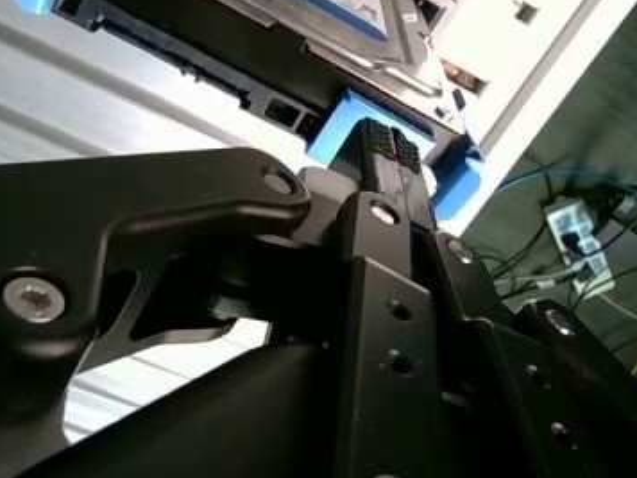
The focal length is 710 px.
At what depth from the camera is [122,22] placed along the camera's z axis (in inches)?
6.38

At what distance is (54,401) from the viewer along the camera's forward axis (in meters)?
0.073

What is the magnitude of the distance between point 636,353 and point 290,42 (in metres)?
1.514

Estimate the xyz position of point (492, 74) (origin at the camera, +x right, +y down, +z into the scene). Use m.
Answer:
(0.082, -0.078, 0.330)

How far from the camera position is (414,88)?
0.592ft

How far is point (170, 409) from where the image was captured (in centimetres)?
7.4

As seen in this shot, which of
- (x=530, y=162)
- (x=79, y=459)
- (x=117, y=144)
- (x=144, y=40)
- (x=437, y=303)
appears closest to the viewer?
(x=79, y=459)

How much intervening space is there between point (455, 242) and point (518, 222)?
1.261 meters

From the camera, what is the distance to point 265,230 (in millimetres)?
109

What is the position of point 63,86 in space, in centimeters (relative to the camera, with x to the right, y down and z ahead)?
(-12.1, -7.2, 33.5)

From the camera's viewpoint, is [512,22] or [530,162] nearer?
[512,22]

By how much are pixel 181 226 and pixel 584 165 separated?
1284 millimetres

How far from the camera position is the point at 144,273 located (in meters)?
0.096

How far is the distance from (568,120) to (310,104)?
45.31 inches

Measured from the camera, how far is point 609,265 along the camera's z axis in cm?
134.4

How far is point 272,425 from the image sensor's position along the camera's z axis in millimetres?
77

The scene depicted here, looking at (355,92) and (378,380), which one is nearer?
(378,380)

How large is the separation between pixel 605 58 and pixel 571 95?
0.267 ft

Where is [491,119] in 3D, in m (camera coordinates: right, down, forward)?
(0.085, -0.059, 0.343)

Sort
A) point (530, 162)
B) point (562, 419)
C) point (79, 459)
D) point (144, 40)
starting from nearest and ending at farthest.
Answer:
point (79, 459)
point (562, 419)
point (144, 40)
point (530, 162)

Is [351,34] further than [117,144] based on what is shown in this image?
No

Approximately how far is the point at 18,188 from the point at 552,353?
0.244 feet

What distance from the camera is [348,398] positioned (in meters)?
0.076
